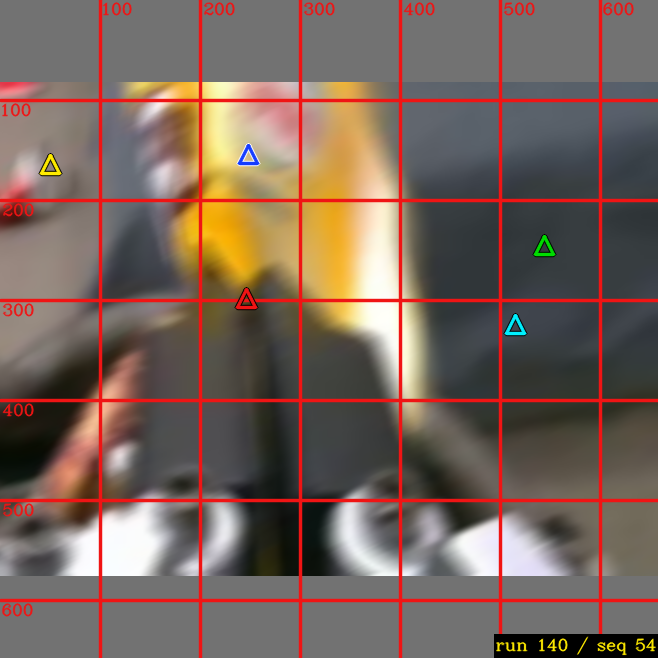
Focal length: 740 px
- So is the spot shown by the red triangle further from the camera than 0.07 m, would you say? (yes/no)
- yes
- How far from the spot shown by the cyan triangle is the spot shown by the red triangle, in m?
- 0.617 m
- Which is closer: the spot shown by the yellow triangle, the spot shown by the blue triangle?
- the spot shown by the blue triangle
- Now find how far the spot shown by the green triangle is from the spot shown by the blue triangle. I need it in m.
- 0.592 m
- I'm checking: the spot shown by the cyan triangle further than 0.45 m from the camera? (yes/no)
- yes
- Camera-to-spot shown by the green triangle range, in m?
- 0.698 m
